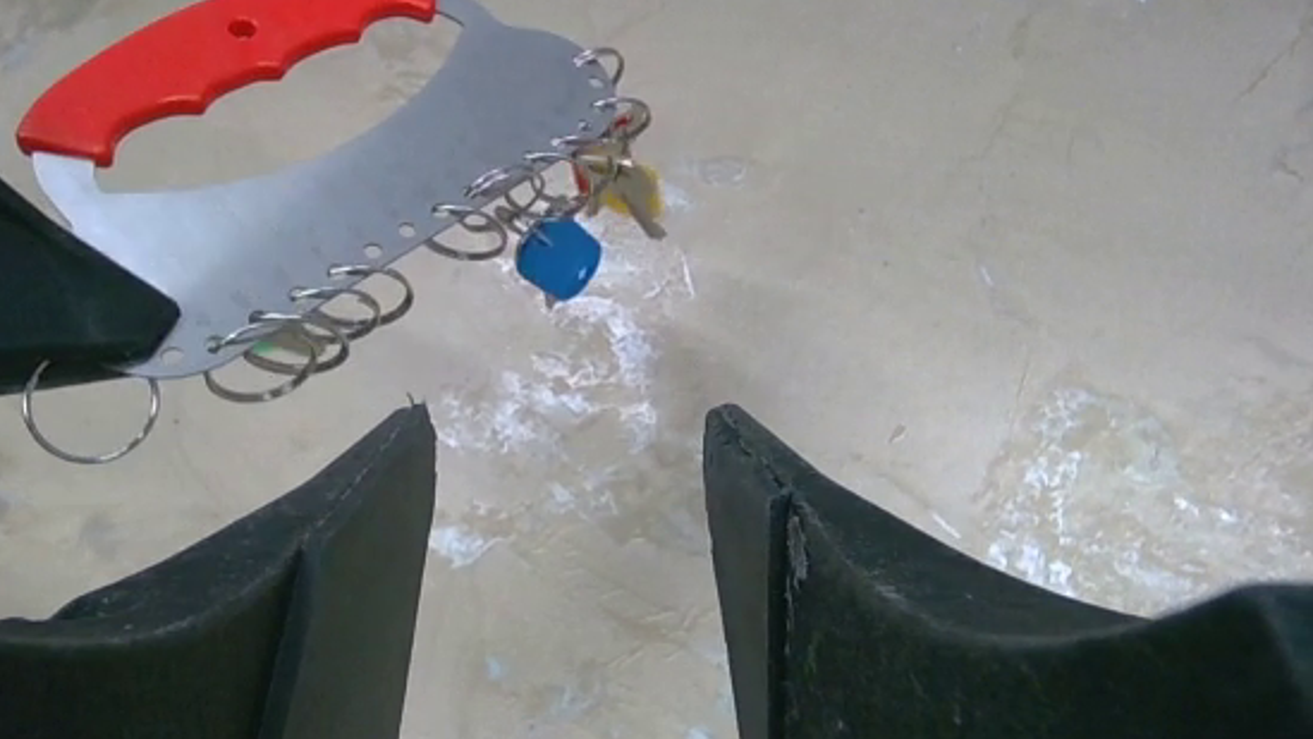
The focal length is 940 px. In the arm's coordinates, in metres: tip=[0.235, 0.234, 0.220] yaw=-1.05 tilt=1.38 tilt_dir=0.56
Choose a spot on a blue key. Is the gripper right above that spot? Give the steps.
Blue key: pixel (558, 257)
Where the gripper would land: (697, 640)
Offset right in the image ≈ -0.016 m
Offset up in the image ≈ 0.073 m
Image right, in the arm's axes = (cos(yaw), sin(yaw)) = (cos(-1.05), sin(-1.05)) = (0.498, -0.867)
Image up, in the arm's axes = (-sin(yaw), cos(yaw)) = (0.867, 0.498)
Move = offset right * image right + offset up * image up = -0.016 * (0.498, -0.867) + 0.073 * (0.867, 0.498) = (0.055, 0.050) m
Target = tip + move = (0.235, 0.234) + (0.055, 0.050) = (0.290, 0.284) m
Length of the move = sqrt(0.055^2 + 0.050^2) = 0.074 m
Lined up (within 0.02 m)? 0.074 >= 0.02, so no
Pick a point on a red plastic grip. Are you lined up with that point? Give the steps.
Red plastic grip: pixel (240, 37)
Where the gripper would land: (697, 640)
Offset right in the image ≈ -0.084 m
Offset up in the image ≈ 0.116 m
Image right, in the arm's axes = (cos(yaw), sin(yaw)) = (cos(-1.05), sin(-1.05)) = (0.498, -0.867)
Image up, in the arm's axes = (-sin(yaw), cos(yaw)) = (0.867, 0.498)
Move = offset right * image right + offset up * image up = -0.084 * (0.498, -0.867) + 0.116 * (0.867, 0.498) = (0.059, 0.131) m
Target = tip + move = (0.235, 0.234) + (0.059, 0.131) = (0.294, 0.365) m
Length of the move = sqrt(0.059^2 + 0.131^2) = 0.144 m
Lined up (within 0.02 m)? 0.144 >= 0.02, so no
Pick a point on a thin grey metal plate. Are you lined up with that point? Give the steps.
Thin grey metal plate: pixel (228, 247)
Where the gripper would land: (697, 640)
Offset right in the image ≈ -0.074 m
Offset up in the image ≈ 0.052 m
Image right, in the arm's axes = (cos(yaw), sin(yaw)) = (cos(-1.05), sin(-1.05)) = (0.498, -0.867)
Image up, in the arm's axes = (-sin(yaw), cos(yaw)) = (0.867, 0.498)
Move = offset right * image right + offset up * image up = -0.074 * (0.498, -0.867) + 0.052 * (0.867, 0.498) = (0.008, 0.090) m
Target = tip + move = (0.235, 0.234) + (0.008, 0.090) = (0.243, 0.324) m
Length of the move = sqrt(0.008^2 + 0.090^2) = 0.090 m
Lined up (within 0.02 m)? 0.090 >= 0.02, so no
